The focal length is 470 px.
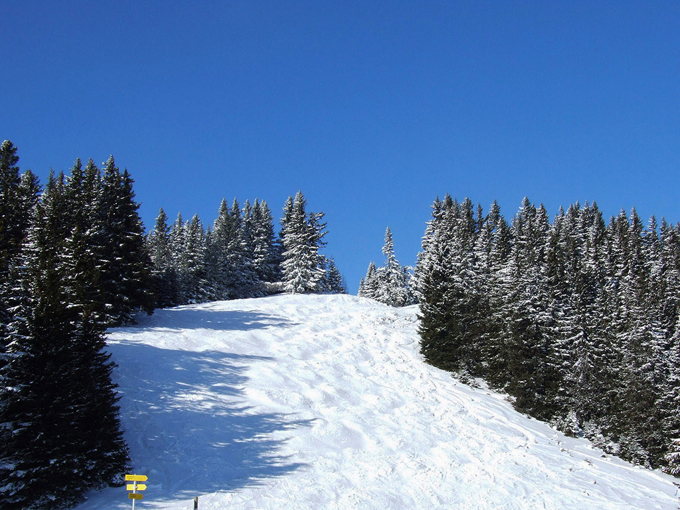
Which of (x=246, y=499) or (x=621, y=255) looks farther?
(x=621, y=255)

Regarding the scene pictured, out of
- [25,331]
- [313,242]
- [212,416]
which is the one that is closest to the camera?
[25,331]

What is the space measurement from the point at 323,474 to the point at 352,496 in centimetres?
181

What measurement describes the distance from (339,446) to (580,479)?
37.4ft

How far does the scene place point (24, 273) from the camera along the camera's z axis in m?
17.5

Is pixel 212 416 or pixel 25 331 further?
pixel 212 416

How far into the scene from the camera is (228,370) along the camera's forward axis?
27.8 m

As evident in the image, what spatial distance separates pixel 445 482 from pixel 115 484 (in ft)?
42.6

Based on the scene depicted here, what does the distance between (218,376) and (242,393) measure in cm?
232

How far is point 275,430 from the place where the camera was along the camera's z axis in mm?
22141

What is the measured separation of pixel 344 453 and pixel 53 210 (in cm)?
2077

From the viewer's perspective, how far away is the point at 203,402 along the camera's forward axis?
23.2 metres

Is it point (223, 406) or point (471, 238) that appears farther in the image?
point (471, 238)

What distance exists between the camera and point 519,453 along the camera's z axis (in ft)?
79.4

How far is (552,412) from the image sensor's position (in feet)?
102

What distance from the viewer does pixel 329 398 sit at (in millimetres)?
27047

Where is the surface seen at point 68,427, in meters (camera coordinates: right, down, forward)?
(-8.65, 5.51, 14.91)

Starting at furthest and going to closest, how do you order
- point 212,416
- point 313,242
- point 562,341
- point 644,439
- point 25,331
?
1. point 313,242
2. point 562,341
3. point 644,439
4. point 212,416
5. point 25,331

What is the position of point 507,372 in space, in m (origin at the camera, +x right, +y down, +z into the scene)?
(12.01, 8.40, 33.50)

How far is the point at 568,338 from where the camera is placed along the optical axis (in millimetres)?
32844

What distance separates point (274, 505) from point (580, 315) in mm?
27172

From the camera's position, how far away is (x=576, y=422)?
1236 inches

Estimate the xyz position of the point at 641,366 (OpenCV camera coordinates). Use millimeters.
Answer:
(18648, 6914, 28891)
